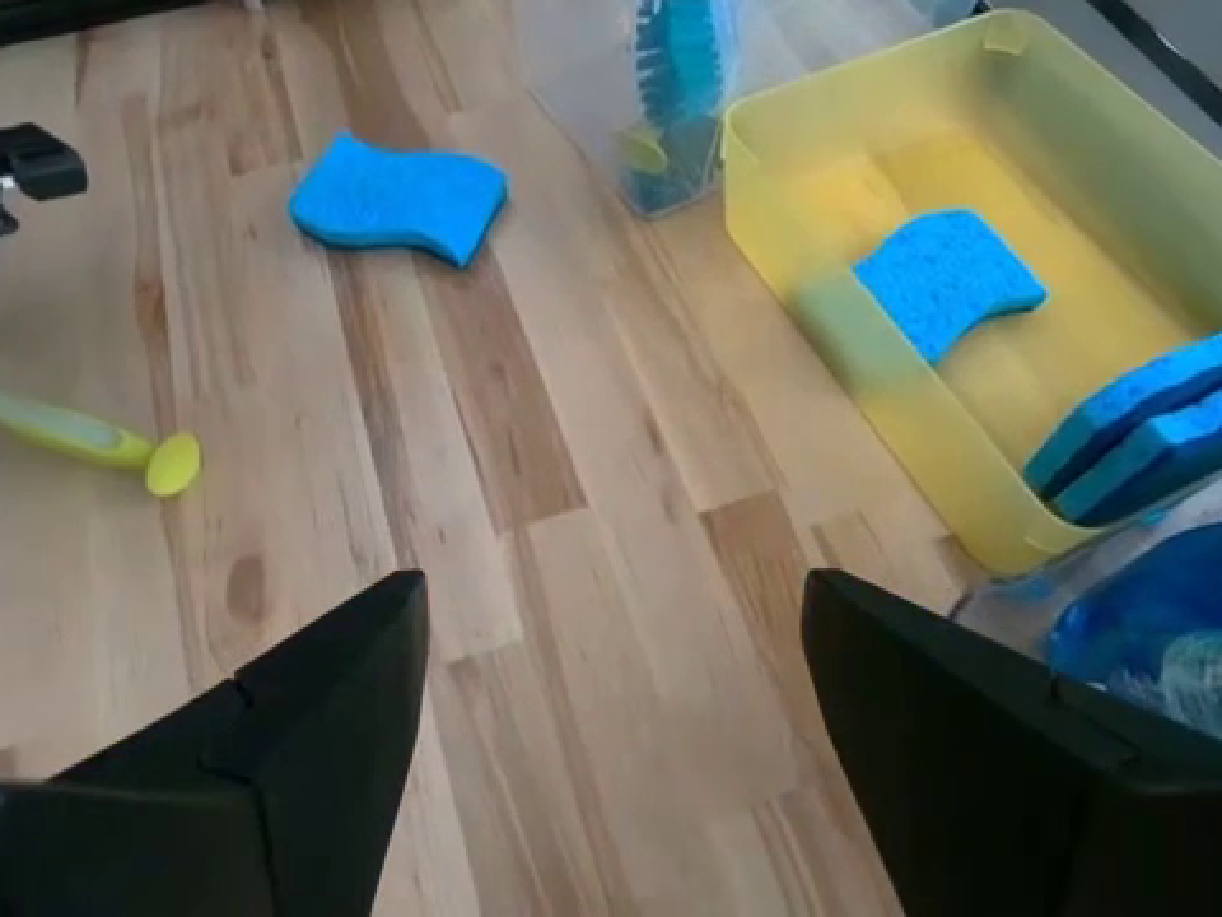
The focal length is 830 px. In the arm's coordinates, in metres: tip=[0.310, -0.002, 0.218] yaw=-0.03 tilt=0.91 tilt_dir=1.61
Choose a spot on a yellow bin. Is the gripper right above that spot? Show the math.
Yellow bin: at (994, 332)
Spot straight below the gripper: (637, 829)
Gap right in the image ~ 0.186 m
Gap up in the image ~ 0.224 m
Image right, in the arm's axes = (cos(yaw), sin(yaw)) = (cos(-0.03), sin(-0.03)) = (1.000, -0.030)
Image up, in the arm's axes = (-sin(yaw), cos(yaw)) = (0.030, 1.000)
Move = gap right * image right + gap up * image up = 0.186 * (1.000, -0.030) + 0.224 * (0.030, 1.000) = (0.193, 0.218) m
New position = tip + move = (0.310, -0.002) + (0.193, 0.218) = (0.503, 0.216) m
Distance to move = sqrt(0.193**2 + 0.218**2) = 0.291 m
Lined up (within 0.02 m)? 0.291 >= 0.02, so no
